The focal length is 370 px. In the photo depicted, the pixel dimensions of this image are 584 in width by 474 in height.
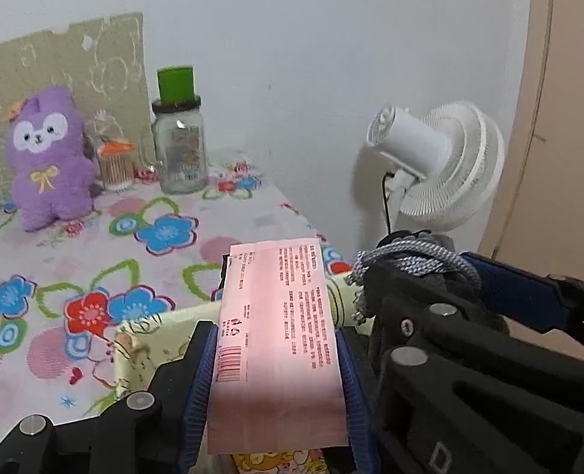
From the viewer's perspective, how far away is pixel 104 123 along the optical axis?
55.9 cm

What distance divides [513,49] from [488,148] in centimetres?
59.5

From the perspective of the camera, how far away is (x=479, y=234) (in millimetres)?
1238

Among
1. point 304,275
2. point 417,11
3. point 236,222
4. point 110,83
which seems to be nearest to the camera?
point 304,275

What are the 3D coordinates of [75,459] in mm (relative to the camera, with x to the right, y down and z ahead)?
(-48, 51, 61)

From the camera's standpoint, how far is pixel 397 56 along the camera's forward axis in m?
0.745

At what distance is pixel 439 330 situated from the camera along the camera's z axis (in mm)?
76

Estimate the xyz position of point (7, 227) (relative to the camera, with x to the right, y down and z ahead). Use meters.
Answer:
(-0.451, -0.016, 0.458)

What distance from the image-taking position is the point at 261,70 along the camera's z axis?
64.0cm

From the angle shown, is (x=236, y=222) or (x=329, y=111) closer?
(x=236, y=222)

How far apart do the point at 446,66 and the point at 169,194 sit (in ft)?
2.466

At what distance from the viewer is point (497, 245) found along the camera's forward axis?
118.2 centimetres

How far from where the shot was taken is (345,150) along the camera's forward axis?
821 mm

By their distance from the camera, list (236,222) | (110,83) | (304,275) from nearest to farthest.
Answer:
1. (304,275)
2. (236,222)
3. (110,83)

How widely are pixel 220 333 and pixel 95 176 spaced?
492 millimetres

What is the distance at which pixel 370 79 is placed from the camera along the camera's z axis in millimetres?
748

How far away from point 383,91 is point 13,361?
0.837m

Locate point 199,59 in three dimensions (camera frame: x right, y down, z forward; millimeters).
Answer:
(-160, -313, 577)

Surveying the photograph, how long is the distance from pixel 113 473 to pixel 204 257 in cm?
37.1

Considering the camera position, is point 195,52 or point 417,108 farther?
point 417,108

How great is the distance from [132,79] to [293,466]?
1.984 ft

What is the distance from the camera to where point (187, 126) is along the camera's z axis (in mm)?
491

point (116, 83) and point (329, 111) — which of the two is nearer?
point (116, 83)
